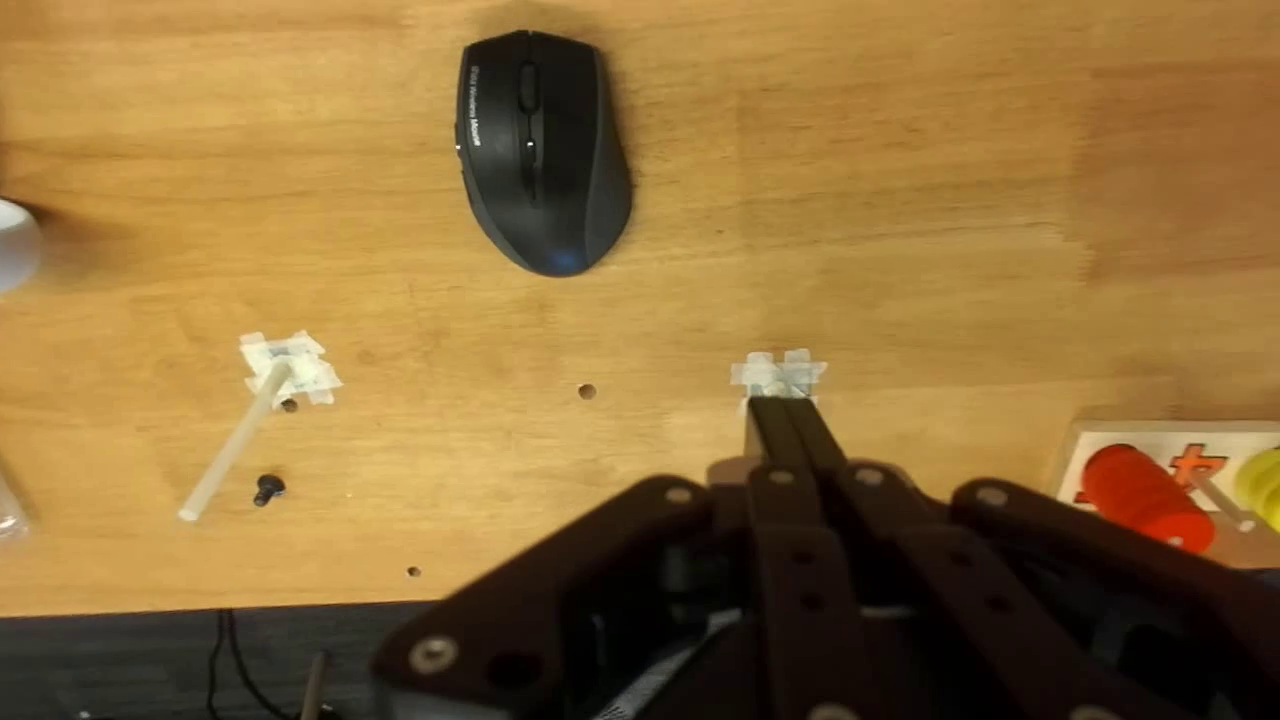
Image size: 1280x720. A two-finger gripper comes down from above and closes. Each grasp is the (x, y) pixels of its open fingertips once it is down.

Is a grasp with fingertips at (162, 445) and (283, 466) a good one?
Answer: Yes

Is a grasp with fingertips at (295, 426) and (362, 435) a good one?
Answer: No

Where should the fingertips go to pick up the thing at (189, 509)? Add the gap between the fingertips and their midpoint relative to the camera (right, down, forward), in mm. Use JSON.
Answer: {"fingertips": [[189, 452], [256, 460]], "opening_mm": 29, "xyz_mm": [-186, 41, 325]}

